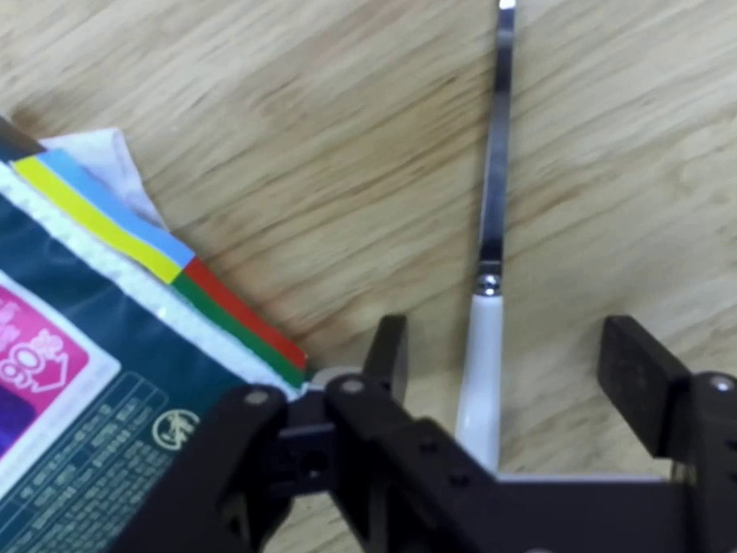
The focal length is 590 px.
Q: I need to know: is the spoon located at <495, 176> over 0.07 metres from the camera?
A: yes
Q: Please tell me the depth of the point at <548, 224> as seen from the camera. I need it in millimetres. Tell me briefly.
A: The z-distance from the camera to the point at <548, 224> is 153 millimetres.
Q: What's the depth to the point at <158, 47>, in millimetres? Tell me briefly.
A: From where the picture was taken, the point at <158, 47> is about 141 millimetres away.
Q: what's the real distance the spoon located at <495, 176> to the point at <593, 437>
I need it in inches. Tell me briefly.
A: The straight-line distance between the spoon located at <495, 176> and the point at <593, 437> is 3.4 inches.
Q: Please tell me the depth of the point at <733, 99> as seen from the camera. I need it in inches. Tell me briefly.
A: The point at <733, 99> sits 5.6 inches from the camera.
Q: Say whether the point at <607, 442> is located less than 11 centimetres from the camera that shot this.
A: no
